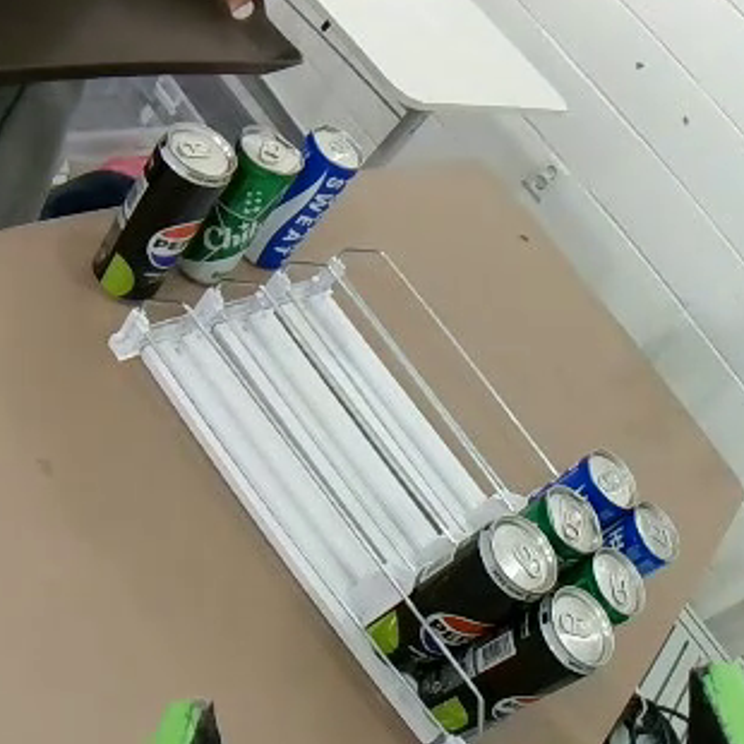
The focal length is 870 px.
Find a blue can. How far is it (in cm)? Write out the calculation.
Position in the image: (603, 478)
Edge pixels: (579, 464), (625, 510)
Span in the image = √((625 − 579)² + (510 − 464)²) = 65 px
Actual span ≈ 4.8 cm
Depth = focal length × actual span ÷ span in the image = 870 × 4.8 ÷ 65 = 64.2 cm
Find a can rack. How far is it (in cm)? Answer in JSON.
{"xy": [363, 486], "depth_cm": 66.6}
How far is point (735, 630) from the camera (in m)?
2.267
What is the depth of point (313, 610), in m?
0.580
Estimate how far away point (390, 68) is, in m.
1.184
